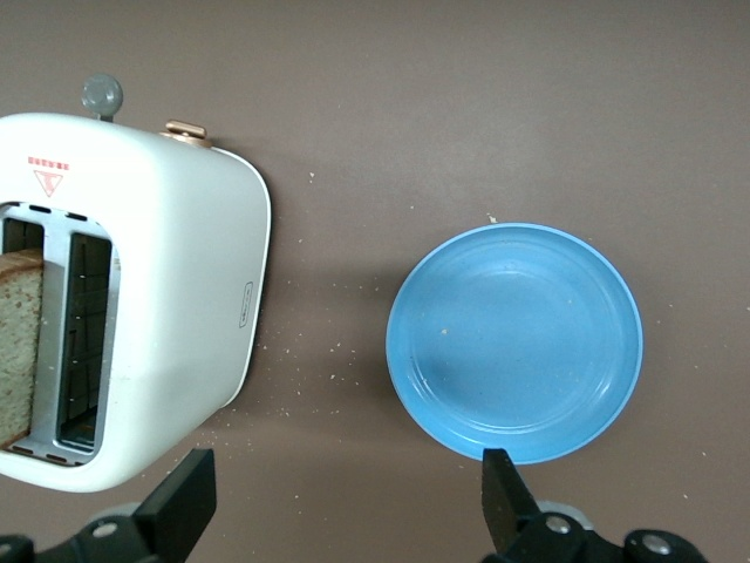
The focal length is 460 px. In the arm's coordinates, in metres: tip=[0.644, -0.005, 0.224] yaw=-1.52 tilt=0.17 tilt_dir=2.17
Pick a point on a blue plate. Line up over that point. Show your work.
Blue plate: at (513, 340)
Spot straight below the gripper: (404, 316)
Gap right in the picture ≈ 0.090 m
Gap up in the picture ≈ -0.023 m
Picture right, in the arm's axes = (cos(yaw), sin(yaw)) = (cos(-1.52), sin(-1.52)) = (0.051, -0.999)
Picture up, in the arm's axes = (-sin(yaw), cos(yaw)) = (0.999, 0.051)
Move = gap right × picture right + gap up × picture up = 0.090 × (0.051, -0.999) + (-0.023) × (0.999, 0.051) = (-0.018, -0.091) m
Target = tip + move = (0.644, -0.005) + (-0.018, -0.091) = (0.626, -0.096) m
Length of the move = √((-0.018)² + (-0.091)²) = 0.093 m
Lined up before the move (within 0.02 m)? 0.093 ≥ 0.02, so no
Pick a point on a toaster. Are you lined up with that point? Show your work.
Toaster: at (149, 223)
Spot straight below the gripper: (404, 316)
Gap right in the picture ≈ -0.125 m
Gap up in the picture ≈ 0.083 m
Picture right, in the arm's axes = (cos(yaw), sin(yaw)) = (cos(-1.52), sin(-1.52)) = (0.051, -0.999)
Picture up, in the arm's axes = (-sin(yaw), cos(yaw)) = (0.999, 0.051)
Move = gap right × picture right + gap up × picture up = -0.125 × (0.051, -0.999) + 0.083 × (0.999, 0.051) = (0.077, 0.129) m
Target = tip + move = (0.644, -0.005) + (0.077, 0.129) = (0.721, 0.124) m
Length of the move = √(0.077² + 0.129²) = 0.150 m
Lined up (within 0.02 m)? 0.150 ≥ 0.02, so no
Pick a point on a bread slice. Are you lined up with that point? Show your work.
Bread slice: at (21, 269)
Spot straight below the gripper: (404, 316)
Gap right in the picture ≈ -0.193 m
Gap up in the picture ≈ 0.060 m
Picture right, in the arm's axes = (cos(yaw), sin(yaw)) = (cos(-1.52), sin(-1.52)) = (0.051, -0.999)
Picture up, in the arm's axes = (-sin(yaw), cos(yaw)) = (0.999, 0.051)
Move = gap right × picture right + gap up × picture up = -0.193 × (0.051, -0.999) + 0.060 × (0.999, 0.051) = (0.050, 0.196) m
Target = tip + move = (0.644, -0.005) + (0.050, 0.196) = (0.694, 0.191) m
Length of the move = √(0.050² + 0.196²) = 0.202 m
Lined up (within 0.02 m)? 0.202 ≥ 0.02, so no
